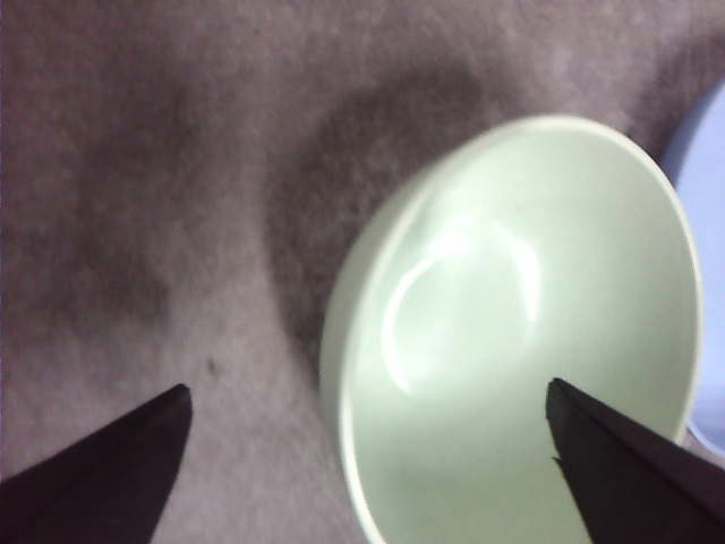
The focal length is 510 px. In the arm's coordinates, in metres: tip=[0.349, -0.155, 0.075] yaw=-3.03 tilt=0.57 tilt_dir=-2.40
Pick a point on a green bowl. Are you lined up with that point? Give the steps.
Green bowl: at (532, 260)
Where the gripper would land: (303, 359)
Gap right in the image: about 0.089 m
Gap up in the image: about 0.031 m
Image right, in the arm's axes = (cos(yaw), sin(yaw)) = (cos(-3.03), sin(-3.03)) = (-0.994, -0.111)
Image up, in the arm's axes = (-sin(yaw), cos(yaw)) = (0.111, -0.994)
Move = gap right * image right + gap up * image up = 0.089 * (-0.994, -0.111) + 0.031 * (0.111, -0.994) = (-0.085, -0.041) m
New position = tip + move = (0.349, -0.155) + (-0.085, -0.041) = (0.264, -0.196) m
Length of the move = sqrt((-0.085)^2 + (-0.041)^2) = 0.094 m
Lined up (within 0.02 m)? 0.094 >= 0.02, so no
